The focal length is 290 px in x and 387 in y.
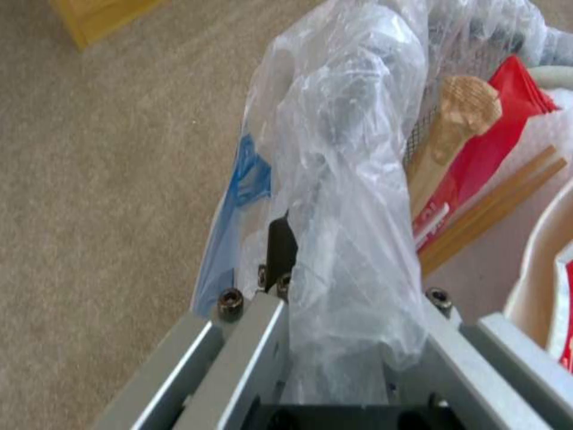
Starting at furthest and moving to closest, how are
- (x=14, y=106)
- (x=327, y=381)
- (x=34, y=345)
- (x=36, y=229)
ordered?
(x=14, y=106) → (x=36, y=229) → (x=34, y=345) → (x=327, y=381)

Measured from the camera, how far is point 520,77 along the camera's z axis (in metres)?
0.132

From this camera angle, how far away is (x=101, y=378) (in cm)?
35.1

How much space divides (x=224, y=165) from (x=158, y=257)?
147 mm

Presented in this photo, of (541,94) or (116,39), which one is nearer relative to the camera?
(541,94)

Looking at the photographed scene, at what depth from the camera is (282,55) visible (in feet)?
0.472

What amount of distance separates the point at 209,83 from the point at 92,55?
212mm

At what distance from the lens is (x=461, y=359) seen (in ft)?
0.227

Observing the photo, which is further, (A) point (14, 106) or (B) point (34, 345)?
(A) point (14, 106)

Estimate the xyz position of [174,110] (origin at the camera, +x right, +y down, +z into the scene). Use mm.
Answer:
(-192, -132, 501)

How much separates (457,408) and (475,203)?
101 mm

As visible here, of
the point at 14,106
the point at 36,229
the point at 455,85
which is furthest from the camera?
the point at 14,106

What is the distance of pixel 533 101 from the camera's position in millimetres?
128

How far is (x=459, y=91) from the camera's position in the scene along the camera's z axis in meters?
0.111

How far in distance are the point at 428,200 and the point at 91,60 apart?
0.598 metres

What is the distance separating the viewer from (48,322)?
364 mm

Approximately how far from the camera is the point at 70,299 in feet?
1.235

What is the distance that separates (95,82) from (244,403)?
0.577 m

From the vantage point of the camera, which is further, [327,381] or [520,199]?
[520,199]

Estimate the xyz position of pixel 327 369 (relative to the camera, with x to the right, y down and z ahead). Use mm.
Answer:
(12, 33, 82)

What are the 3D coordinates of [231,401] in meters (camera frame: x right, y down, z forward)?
(-0.012, 0.031, 0.063)

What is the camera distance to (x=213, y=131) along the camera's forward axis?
1.627ft

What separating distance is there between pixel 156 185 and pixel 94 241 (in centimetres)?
10.2
